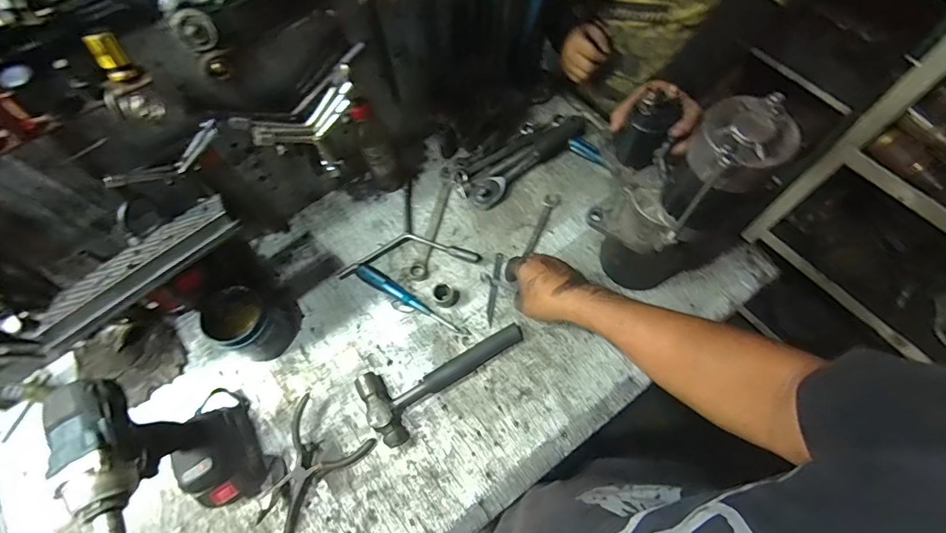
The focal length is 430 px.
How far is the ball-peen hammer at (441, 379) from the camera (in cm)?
62.3
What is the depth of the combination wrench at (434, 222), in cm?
73.3
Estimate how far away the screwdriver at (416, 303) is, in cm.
67.6
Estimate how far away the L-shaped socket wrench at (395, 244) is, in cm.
70.2
